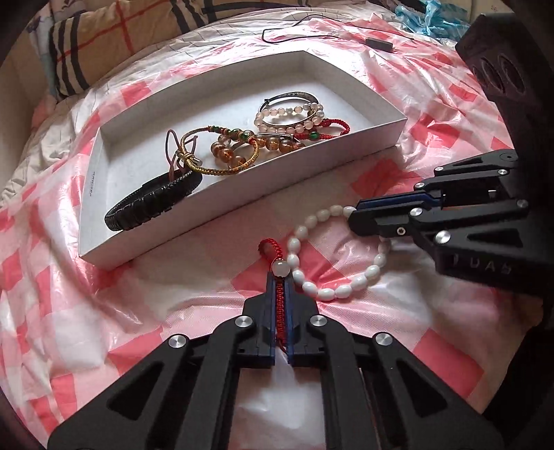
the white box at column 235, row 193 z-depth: 13.5 cm.
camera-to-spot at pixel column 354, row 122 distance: 19.0 cm.
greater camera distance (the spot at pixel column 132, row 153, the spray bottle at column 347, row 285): Spray bottle not visible.
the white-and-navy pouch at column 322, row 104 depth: White-and-navy pouch not found.
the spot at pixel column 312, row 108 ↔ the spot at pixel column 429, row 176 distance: 12.6 cm.
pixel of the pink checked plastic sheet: column 432, row 311
